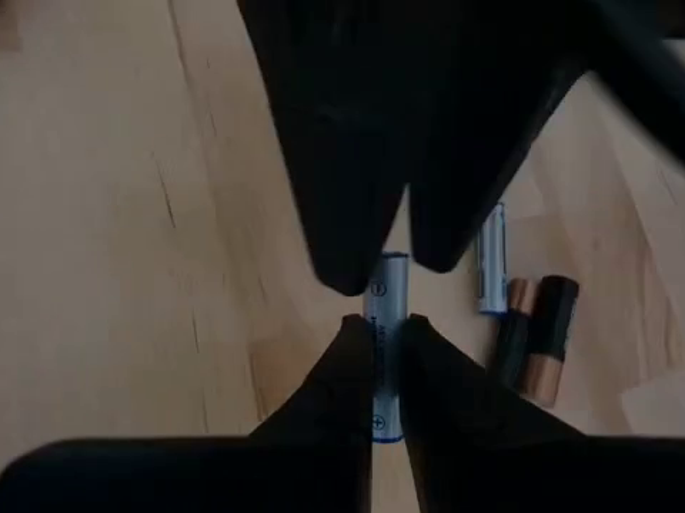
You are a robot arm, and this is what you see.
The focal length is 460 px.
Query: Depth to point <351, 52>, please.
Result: Roughly 70 millimeters.
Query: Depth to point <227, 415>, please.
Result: Roughly 138 millimeters.
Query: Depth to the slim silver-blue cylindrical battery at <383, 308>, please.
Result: Roughly 99 millimeters.
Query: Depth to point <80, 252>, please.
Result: Roughly 135 millimeters.
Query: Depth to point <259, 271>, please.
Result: Roughly 150 millimeters.
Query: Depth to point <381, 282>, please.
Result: Roughly 100 millimeters.
